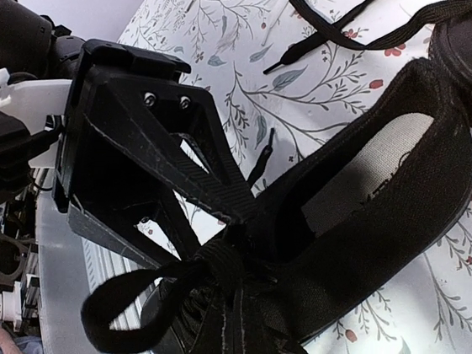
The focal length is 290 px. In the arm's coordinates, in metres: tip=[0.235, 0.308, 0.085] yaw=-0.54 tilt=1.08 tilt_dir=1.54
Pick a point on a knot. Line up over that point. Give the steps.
Knot: at (222, 259)
Going straight down, the gripper lands at: (282, 290)
Gap right in the picture ≈ -0.001 m
Gap up in the picture ≈ 0.013 m
Picture right, in the arm's axes = (cos(yaw), sin(yaw)) = (cos(-0.54), sin(-0.54)) = (0.858, -0.514)
Picture up, in the arm's axes = (-sin(yaw), cos(yaw)) = (0.514, 0.858)
Move = gap right × picture right + gap up × picture up = -0.001 × (0.858, -0.514) + 0.013 × (0.514, 0.858) = (0.006, 0.012) m
New position = tip + move = (0.235, 0.308) + (0.006, 0.012) = (0.241, 0.320) m
Length of the move = √(0.006² + 0.012²) = 0.013 m
Lined up already (within 0.02 m)? 0.013 < 0.02, so yes
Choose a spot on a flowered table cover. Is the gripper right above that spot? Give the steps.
Flowered table cover: at (439, 307)
Going straight down, the gripper lands at: (282, 290)
Gap right in the picture ≈ 0.062 m
Gap up in the picture ≈ -0.022 m
Picture right, in the arm's axes = (cos(yaw), sin(yaw)) = (cos(-0.54), sin(-0.54)) = (0.858, -0.514)
Picture up, in the arm's axes = (-sin(yaw), cos(yaw)) = (0.514, 0.858)
Move = gap right × picture right + gap up × picture up = 0.062 × (0.858, -0.514) + (-0.022) × (0.514, 0.858) = (0.042, -0.051) m
New position = tip + move = (0.235, 0.308) + (0.042, -0.051) = (0.277, 0.257) m
Length of the move = √(0.042² + (-0.051)²) = 0.066 m
Lined up (within 0.02 m)? 0.066 ≥ 0.02, so no
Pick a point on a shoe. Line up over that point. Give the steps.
Shoe: at (379, 163)
Going straight down, the gripper lands at: (282, 290)
Gap right in the picture ≈ 0.045 m
Gap up in the picture ≈ 0.054 m
Picture right, in the arm's axes = (cos(yaw), sin(yaw)) = (cos(-0.54), sin(-0.54)) = (0.858, -0.514)
Picture up, in the arm's axes = (-sin(yaw), cos(yaw)) = (0.514, 0.858)
Move = gap right × picture right + gap up × picture up = 0.045 × (0.858, -0.514) + 0.054 × (0.514, 0.858) = (0.066, 0.023) m
New position = tip + move = (0.235, 0.308) + (0.066, 0.023) = (0.301, 0.331) m
Length of the move = √(0.066² + 0.023²) = 0.070 m
Lined up already (within 0.02 m)? 0.070 ≥ 0.02, so no
